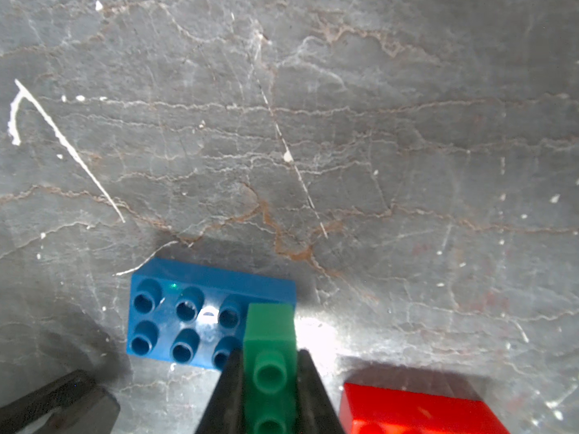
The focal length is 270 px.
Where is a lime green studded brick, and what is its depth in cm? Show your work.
Location: (270, 335)
Edge pixels: (244, 373), (296, 373)
Size in the image = 296 - 244 = 52 px
Physical size ≈ 1.5 cm
Depth = focal length * physical size / size in the image = 270 * 1.5 / 52 = 7.8 cm
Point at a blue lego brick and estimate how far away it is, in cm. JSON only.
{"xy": [189, 303], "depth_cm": 10.2}
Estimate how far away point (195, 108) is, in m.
0.11
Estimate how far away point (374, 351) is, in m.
0.12
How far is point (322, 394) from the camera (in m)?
0.07
